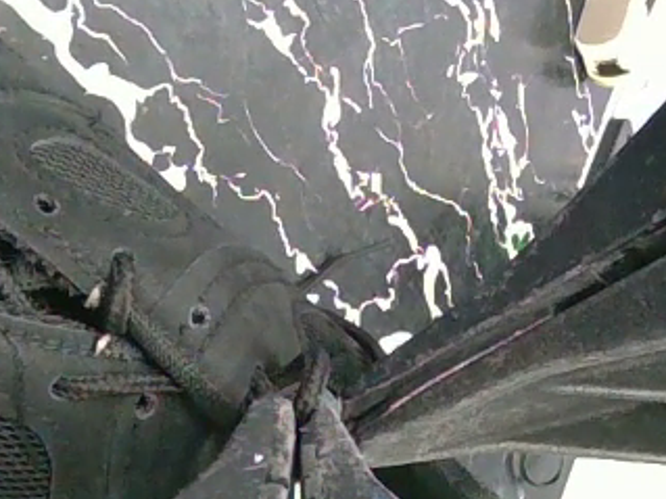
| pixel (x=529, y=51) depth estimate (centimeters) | 45.6 |
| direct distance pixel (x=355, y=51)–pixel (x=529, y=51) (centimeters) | 14.8 |
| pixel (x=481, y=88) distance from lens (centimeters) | 42.2 |
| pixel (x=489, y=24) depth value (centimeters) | 42.1 |
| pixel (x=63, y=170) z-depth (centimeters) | 14.9 |
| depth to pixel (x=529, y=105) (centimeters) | 46.2 |
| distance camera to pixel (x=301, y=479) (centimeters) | 10.9 |
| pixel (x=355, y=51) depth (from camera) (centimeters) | 34.0 |
